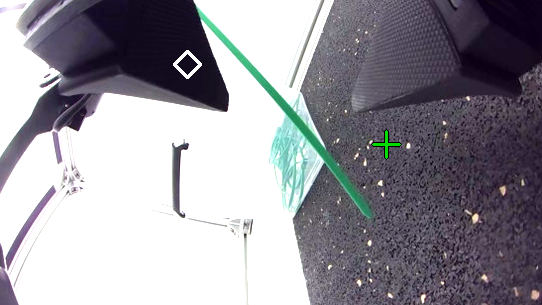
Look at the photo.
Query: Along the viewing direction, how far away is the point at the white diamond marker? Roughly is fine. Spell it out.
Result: seven centimetres
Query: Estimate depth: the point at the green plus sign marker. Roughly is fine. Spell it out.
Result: seventeen centimetres
